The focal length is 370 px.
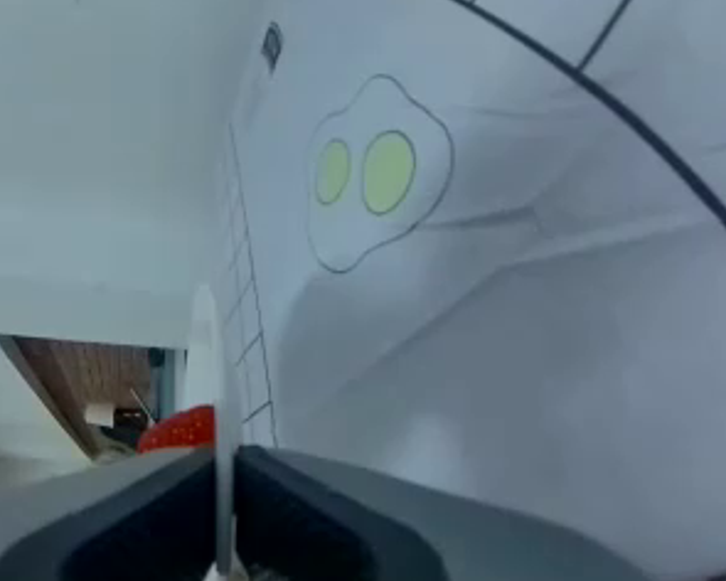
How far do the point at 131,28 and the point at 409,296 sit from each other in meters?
0.542

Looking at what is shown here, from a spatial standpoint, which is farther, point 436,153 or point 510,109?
point 436,153

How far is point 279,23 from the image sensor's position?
0.375 meters

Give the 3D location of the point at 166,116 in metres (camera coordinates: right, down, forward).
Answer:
(-0.326, -0.306, 0.538)

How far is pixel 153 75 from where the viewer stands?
0.462 meters

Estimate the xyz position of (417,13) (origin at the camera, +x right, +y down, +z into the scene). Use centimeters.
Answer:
(3.9, -14.7, 18.0)

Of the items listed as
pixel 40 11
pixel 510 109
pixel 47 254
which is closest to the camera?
pixel 510 109

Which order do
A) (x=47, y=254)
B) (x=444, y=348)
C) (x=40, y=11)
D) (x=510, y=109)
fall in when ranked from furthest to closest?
(x=47, y=254) → (x=40, y=11) → (x=444, y=348) → (x=510, y=109)

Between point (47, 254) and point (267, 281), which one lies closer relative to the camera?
point (267, 281)

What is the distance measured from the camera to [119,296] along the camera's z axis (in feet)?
2.353

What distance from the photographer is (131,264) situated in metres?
0.728

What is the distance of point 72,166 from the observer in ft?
1.770

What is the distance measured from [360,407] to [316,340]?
0.065m

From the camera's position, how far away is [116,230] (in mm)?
720

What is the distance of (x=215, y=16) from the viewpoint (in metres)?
0.423

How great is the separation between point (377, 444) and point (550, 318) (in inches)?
4.66

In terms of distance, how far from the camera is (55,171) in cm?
53.1

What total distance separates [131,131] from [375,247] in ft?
1.894

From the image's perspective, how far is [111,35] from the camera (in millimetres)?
378

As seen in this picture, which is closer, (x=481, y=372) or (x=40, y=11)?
(x=481, y=372)

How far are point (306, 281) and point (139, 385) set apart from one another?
1803 millimetres

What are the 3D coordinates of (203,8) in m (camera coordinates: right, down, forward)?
(-0.197, -0.403, 0.405)

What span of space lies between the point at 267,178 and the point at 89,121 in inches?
16.03
